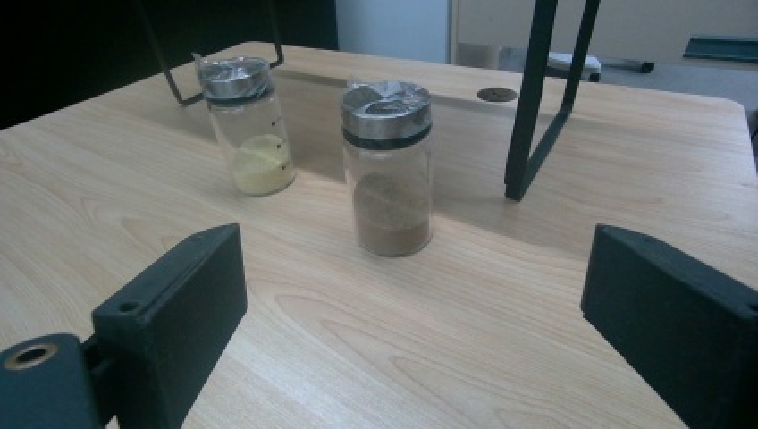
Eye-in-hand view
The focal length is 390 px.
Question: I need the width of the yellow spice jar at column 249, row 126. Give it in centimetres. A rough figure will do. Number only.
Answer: 7

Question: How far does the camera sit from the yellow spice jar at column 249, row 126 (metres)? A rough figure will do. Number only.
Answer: 0.36

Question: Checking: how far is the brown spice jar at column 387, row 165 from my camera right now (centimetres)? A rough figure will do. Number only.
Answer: 28

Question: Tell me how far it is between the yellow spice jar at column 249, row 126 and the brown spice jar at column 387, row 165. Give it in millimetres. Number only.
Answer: 161

